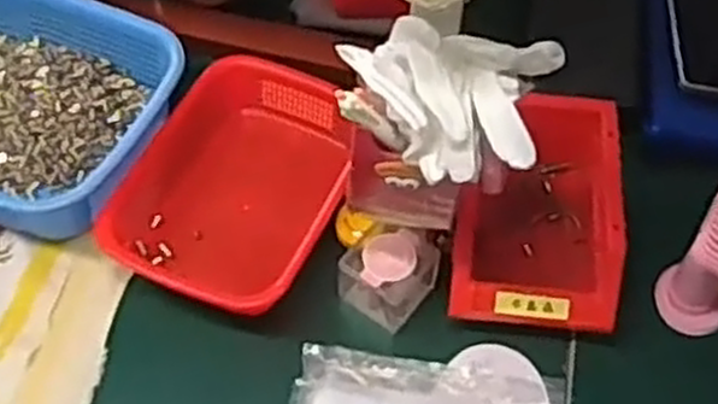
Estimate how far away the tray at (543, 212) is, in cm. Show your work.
Edges: (534, 92), (534, 328)
Real span ≈ 18.9 cm
Apparent span = 328 − 92 = 236 px
Focal length ≈ 950 px
Distance = focal length × real span / apparent span = 950 × 18.9 / 236 = 76.1 cm
